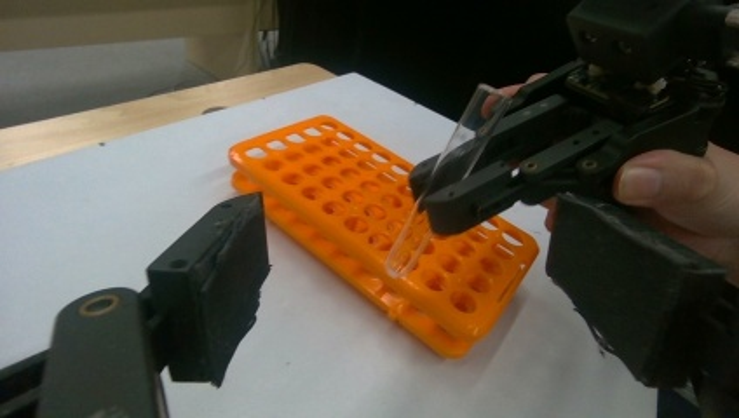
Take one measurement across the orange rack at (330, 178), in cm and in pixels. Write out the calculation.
Real span ≈ 24.0 cm
Edge pixels: (242, 143), (504, 307)
Apparent span = √((504 - 242)² + (307 - 143)²) = 309 px
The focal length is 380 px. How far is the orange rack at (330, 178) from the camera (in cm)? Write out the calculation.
Distance from the camera = focal length · real span / apparent span = 380 · 24.0 / 309 = 29.5 cm
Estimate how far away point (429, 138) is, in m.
0.501
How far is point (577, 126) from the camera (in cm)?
18.9
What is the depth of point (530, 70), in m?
1.024
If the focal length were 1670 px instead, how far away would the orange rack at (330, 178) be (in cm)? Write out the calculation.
Distance from the camera = focal length · real span / apparent span = 1670 · 24.0 / 309 = 129.7 cm
